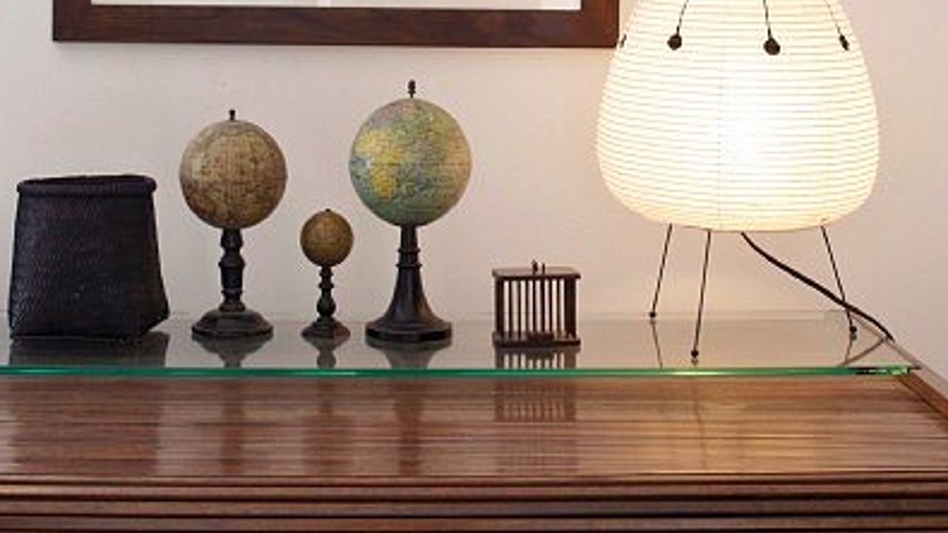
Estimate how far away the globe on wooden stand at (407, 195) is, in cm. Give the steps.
Endpoints: (411, 84), (411, 351)
Actual span ≈ 26.3 cm
Apparent span = 351 − 84 = 267 px
Focal length ≈ 2130 px
Distance = focal length × actual span ÷ apparent span = 2130 × 26.3 ÷ 267 = 209.8 cm
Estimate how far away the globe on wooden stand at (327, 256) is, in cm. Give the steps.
Endpoints: (326, 208), (326, 349)
Actual span ≈ 14.1 cm
Apparent span = 349 − 208 = 141 px
Distance = focal length × actual span ÷ apparent span = 2130 × 14.1 ÷ 141 = 213.0 cm
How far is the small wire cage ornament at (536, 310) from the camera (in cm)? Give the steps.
Endpoints: (536, 264), (535, 355)
Actual span ≈ 8.8 cm
Apparent span = √((536 − 535)² + (355 − 264)²) = 91 px
Distance = focal length × actual span ÷ apparent span = 2130 × 8.8 ÷ 91 = 206.0 cm
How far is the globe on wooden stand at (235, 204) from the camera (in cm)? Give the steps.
Endpoints: (232, 113), (232, 351)
Actual span ≈ 23.9 cm
Apparent span = 351 − 113 = 238 px
Distance = focal length × actual span ÷ apparent span = 2130 × 23.9 ÷ 238 = 213.9 cm
